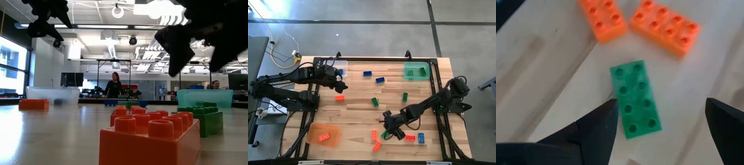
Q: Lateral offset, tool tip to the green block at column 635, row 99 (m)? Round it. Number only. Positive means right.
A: -0.02
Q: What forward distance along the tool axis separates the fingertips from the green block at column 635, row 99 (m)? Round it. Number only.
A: 0.05
